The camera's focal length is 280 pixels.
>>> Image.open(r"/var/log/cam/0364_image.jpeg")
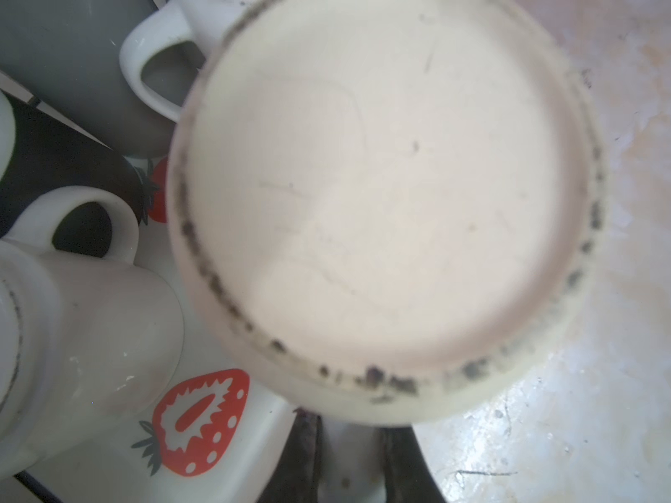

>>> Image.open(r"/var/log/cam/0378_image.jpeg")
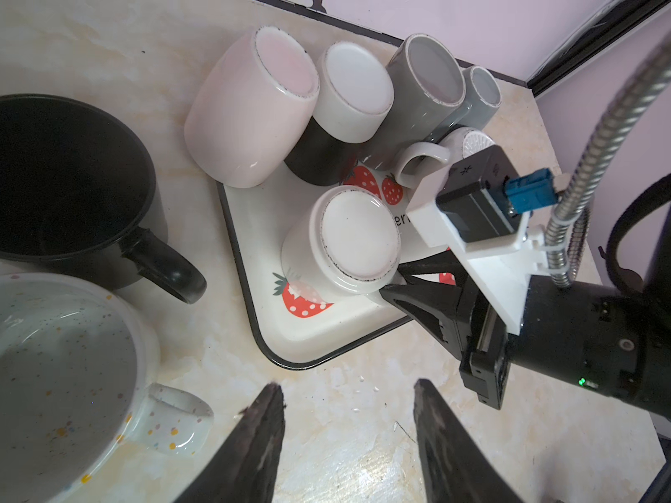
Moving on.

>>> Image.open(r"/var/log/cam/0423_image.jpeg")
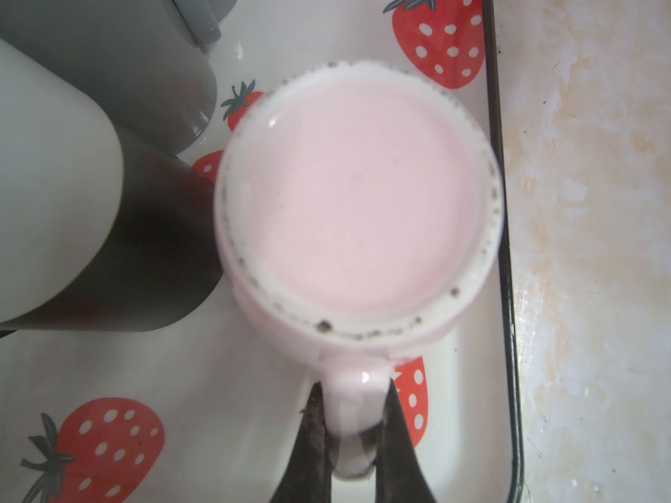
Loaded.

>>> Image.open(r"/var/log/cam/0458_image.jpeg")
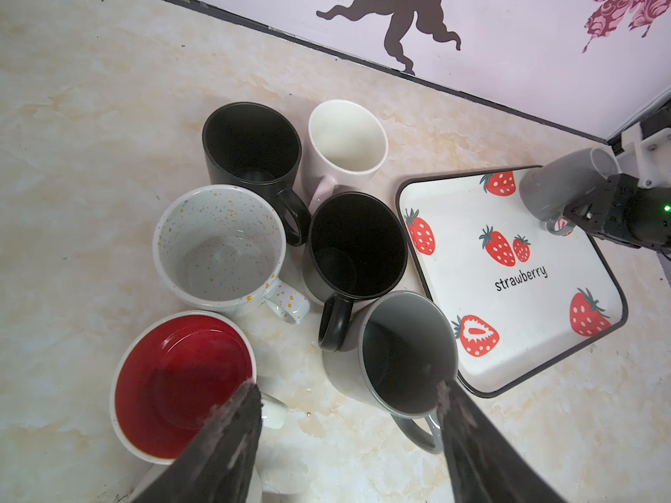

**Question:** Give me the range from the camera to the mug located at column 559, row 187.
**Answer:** 39.9cm.

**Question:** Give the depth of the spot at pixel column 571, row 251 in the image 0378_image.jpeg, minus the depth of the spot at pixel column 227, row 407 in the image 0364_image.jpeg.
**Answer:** -3.1cm.

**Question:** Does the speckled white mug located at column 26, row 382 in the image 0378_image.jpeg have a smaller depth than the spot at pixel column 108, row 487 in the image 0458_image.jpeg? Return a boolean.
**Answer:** True

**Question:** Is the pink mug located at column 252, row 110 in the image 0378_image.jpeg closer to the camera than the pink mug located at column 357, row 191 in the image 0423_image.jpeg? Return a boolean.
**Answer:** False

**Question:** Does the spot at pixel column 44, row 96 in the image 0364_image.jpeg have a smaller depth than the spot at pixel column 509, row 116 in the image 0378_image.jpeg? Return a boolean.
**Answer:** True

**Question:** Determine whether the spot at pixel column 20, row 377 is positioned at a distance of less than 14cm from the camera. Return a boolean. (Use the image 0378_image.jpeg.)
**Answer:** False

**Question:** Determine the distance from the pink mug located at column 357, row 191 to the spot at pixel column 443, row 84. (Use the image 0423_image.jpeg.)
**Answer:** 16.0cm.

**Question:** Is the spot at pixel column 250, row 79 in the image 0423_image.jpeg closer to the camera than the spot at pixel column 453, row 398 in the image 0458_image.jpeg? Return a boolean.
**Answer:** False

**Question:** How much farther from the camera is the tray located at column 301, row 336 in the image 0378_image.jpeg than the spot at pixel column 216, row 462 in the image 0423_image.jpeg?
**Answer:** 12.1cm.

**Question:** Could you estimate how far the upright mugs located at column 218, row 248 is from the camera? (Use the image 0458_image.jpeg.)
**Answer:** 28.9cm.

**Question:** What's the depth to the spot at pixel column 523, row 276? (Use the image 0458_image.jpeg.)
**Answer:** 40.1cm.

